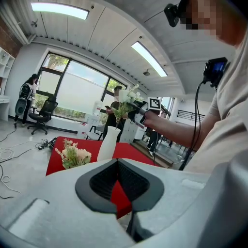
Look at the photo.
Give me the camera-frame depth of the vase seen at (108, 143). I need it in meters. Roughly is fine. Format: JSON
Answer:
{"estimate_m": 0.4}
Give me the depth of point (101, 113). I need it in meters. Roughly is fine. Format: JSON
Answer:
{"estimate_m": 3.2}
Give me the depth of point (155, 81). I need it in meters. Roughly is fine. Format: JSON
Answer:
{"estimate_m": 2.7}
